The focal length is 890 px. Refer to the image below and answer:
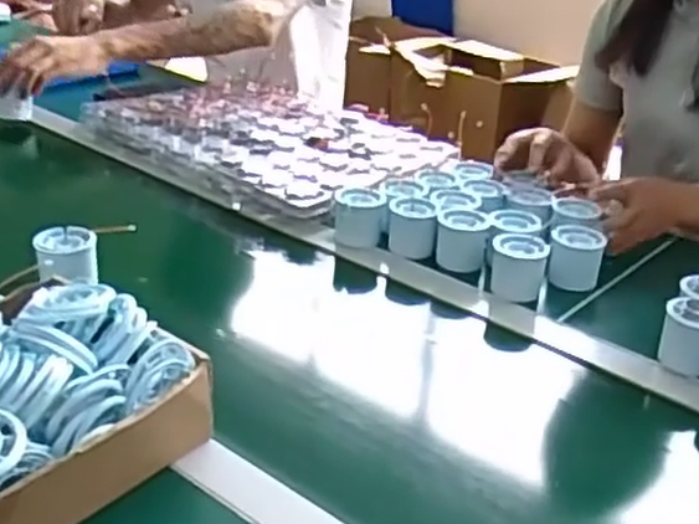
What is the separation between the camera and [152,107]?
1.337 m

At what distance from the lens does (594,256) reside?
3.064ft

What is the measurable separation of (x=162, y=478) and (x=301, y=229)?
451 mm

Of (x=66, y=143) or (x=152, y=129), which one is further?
(x=66, y=143)

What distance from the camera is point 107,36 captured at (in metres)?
1.432

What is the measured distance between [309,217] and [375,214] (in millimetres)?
80

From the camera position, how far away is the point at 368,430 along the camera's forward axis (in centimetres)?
71.1

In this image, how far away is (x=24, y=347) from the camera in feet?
2.025

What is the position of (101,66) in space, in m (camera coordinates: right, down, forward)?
(-0.385, -0.304, 1.401)

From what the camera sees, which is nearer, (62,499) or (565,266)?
(62,499)

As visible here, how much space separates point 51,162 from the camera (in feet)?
4.715

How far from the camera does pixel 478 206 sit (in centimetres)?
99.7

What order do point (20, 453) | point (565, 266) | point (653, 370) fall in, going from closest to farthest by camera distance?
point (20, 453)
point (653, 370)
point (565, 266)

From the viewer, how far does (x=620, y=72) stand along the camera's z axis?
120.5 centimetres

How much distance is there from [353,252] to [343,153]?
208mm

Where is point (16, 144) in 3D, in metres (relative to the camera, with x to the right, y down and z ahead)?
(-0.519, -0.183, 1.415)

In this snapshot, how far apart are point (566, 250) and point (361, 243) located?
23.4 centimetres

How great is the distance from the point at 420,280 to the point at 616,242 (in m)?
0.251

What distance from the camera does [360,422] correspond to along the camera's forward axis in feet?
2.386

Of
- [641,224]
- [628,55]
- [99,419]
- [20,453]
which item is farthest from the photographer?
[628,55]

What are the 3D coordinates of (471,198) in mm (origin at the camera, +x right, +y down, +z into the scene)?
(140, -74, 1019)

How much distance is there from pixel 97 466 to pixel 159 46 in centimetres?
97.9

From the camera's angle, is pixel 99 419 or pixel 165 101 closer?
pixel 99 419
